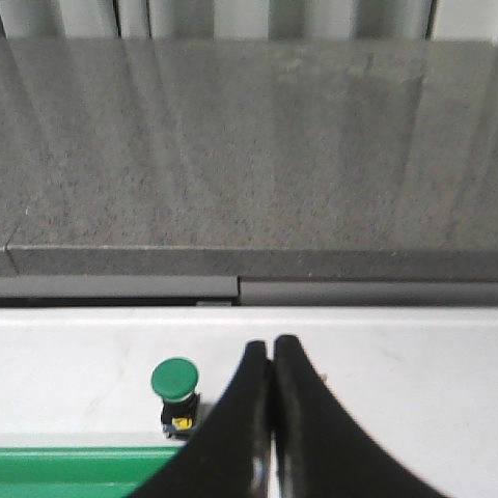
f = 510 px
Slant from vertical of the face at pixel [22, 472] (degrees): 22
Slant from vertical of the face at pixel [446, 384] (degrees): 90
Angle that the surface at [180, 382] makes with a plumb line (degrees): 87
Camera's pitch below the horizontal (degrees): 43
